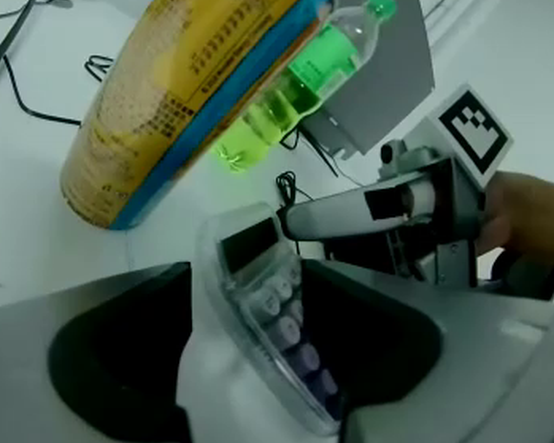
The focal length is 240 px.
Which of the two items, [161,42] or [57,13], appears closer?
[161,42]

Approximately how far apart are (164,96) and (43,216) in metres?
0.085

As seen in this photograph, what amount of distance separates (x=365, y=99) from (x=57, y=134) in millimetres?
665

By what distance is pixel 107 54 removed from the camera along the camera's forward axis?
6.98 inches

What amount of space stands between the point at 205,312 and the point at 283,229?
7.1 centimetres

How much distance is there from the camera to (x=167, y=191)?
0.106 metres

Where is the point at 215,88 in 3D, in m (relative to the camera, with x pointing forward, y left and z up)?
(0.069, 0.020, 0.044)

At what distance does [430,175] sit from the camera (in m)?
0.155

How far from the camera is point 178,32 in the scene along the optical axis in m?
0.055

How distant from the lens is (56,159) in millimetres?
99

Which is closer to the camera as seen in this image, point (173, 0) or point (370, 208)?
point (173, 0)

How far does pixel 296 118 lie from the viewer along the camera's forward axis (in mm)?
220

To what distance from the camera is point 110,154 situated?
0.079 metres

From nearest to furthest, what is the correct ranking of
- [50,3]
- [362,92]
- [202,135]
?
[202,135]
[50,3]
[362,92]

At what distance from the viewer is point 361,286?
2.86 inches

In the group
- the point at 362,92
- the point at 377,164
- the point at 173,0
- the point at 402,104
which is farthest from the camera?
the point at 377,164

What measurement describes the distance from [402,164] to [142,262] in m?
0.201

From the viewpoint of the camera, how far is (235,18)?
2.10 inches

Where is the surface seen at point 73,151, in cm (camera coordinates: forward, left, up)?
(8.4, 9.3, 2.6)

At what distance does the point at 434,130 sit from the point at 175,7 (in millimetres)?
183

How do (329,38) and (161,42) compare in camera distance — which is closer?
(161,42)

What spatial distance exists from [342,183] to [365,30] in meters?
0.584

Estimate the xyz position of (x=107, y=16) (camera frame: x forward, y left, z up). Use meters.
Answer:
(0.213, 0.253, 0.287)
